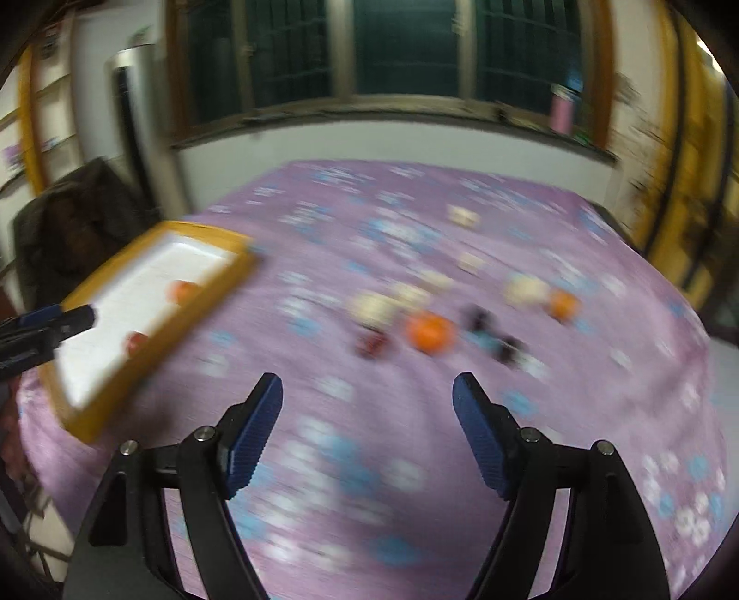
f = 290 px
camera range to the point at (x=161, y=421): 176 millimeters
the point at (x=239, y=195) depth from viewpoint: 541 millimeters
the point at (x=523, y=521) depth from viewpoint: 41 millimeters
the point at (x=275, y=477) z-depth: 153 millimeters
